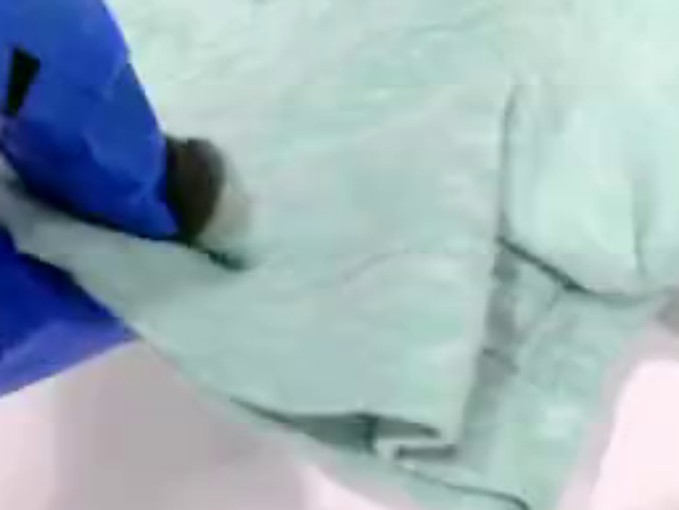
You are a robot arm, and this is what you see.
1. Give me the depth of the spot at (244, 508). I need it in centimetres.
14.5 centimetres
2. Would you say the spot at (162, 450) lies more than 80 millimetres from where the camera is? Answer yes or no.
Yes
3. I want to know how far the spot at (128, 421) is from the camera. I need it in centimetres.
15.6 centimetres
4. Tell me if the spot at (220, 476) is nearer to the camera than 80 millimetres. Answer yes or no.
No
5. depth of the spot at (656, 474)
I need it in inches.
4.8 inches
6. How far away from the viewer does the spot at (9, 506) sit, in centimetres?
16.5 centimetres
